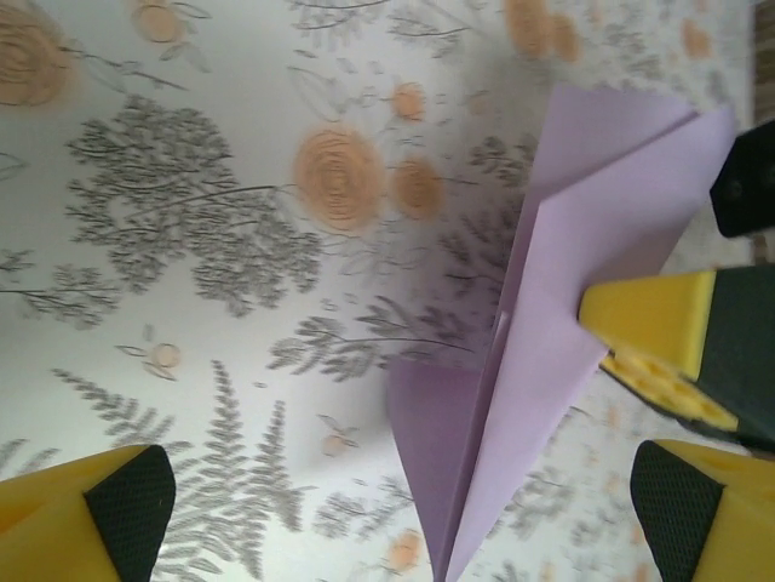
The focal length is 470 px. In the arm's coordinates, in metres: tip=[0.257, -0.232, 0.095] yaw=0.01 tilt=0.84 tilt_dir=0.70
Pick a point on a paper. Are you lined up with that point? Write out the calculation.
Paper: at (627, 164)
Where the gripper would land, going straight down: (234, 402)
Gap right in the image: about 0.117 m
Gap up in the image: about 0.084 m
Image right, in the arm's axes = (cos(yaw), sin(yaw)) = (cos(0.01), sin(0.01)) = (1.000, 0.010)
Image up, in the arm's axes = (-sin(yaw), cos(yaw)) = (-0.010, 1.000)
Move = gap right * image right + gap up * image up = 0.117 * (1.000, 0.010) + 0.084 * (-0.010, 1.000) = (0.116, 0.085) m
Target = tip + move = (0.257, -0.232) + (0.116, 0.085) = (0.373, -0.147) m
Length of the move = sqrt(0.116^2 + 0.085^2) = 0.144 m
Lined up (within 0.02 m)? 0.144 >= 0.02, so no
